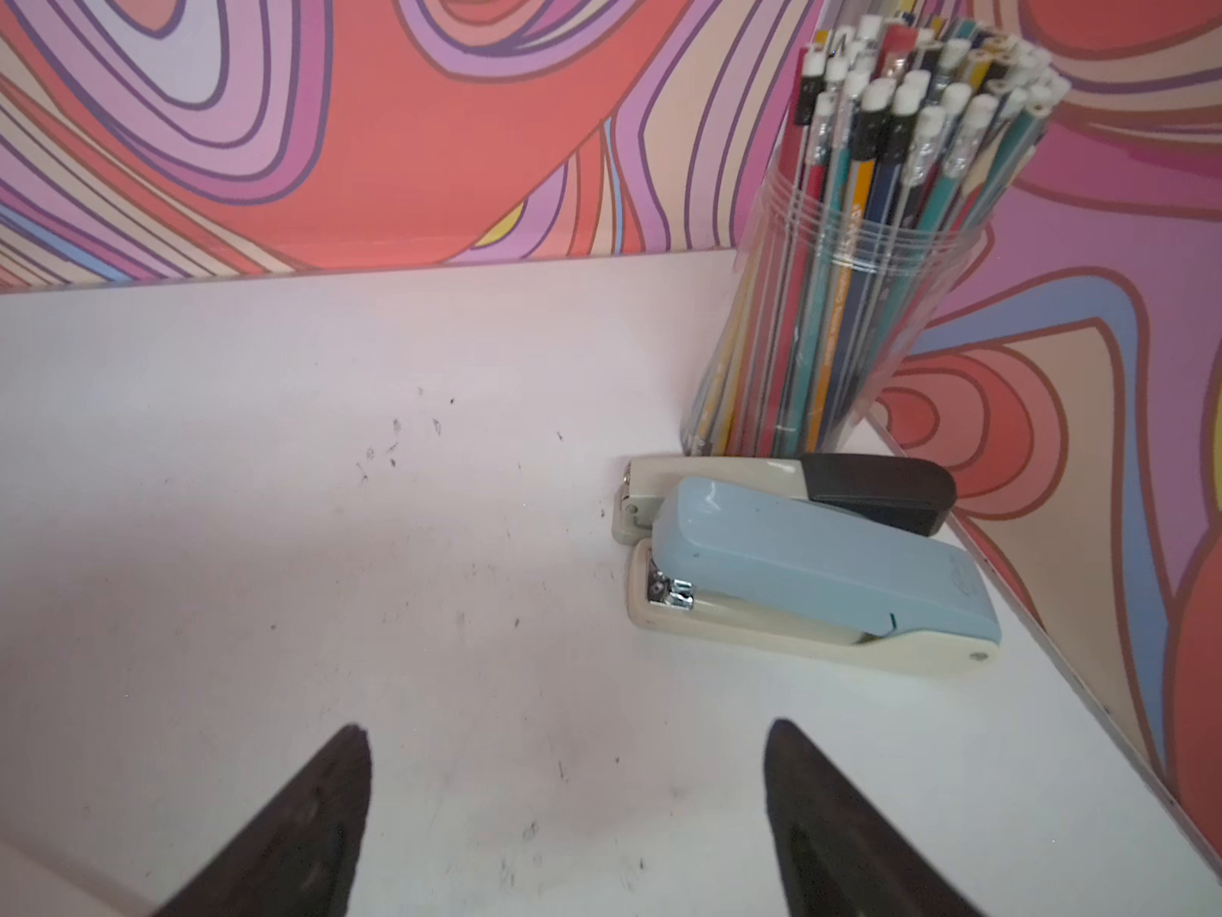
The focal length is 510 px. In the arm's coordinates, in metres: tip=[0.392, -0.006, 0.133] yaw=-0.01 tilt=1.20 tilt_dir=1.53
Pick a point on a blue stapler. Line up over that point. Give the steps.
Blue stapler: pixel (756, 568)
Where the gripper would land: (543, 850)
Gap right in the picture ~ 0.078 m
Gap up in the picture ~ 0.079 m
Picture right, in the arm's axes = (cos(yaw), sin(yaw)) = (cos(-0.01), sin(-0.01)) = (1.000, -0.010)
Picture up, in the arm's axes = (-sin(yaw), cos(yaw)) = (0.010, 1.000)
Move = gap right * picture right + gap up * picture up = 0.078 * (1.000, -0.010) + 0.079 * (0.010, 1.000) = (0.079, 0.078) m
New position = tip + move = (0.392, -0.006) + (0.079, 0.078) = (0.471, 0.072) m
Distance to move = sqrt(0.079**2 + 0.078**2) = 0.111 m
Lined up before moving (within 0.02 m)? 0.111 >= 0.02, so no
